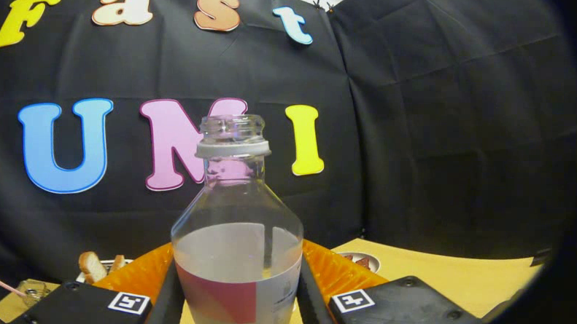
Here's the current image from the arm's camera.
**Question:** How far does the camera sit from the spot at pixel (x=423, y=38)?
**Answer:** The spot at pixel (x=423, y=38) has a depth from the camera of 83.5 cm.

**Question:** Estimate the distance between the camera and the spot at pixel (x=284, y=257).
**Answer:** Seen from the camera, the spot at pixel (x=284, y=257) lies at a depth of 9.5 cm.

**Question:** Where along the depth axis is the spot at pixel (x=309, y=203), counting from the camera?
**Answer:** The camera sees the spot at pixel (x=309, y=203) at a depth of 90.1 cm.

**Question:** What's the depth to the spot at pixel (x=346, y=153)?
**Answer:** The camera is separated from the spot at pixel (x=346, y=153) by 107.6 cm.

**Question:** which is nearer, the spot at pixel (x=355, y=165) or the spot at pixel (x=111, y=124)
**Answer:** Of the spot at pixel (x=355, y=165) and the spot at pixel (x=111, y=124), the camera is closer to the spot at pixel (x=111, y=124).

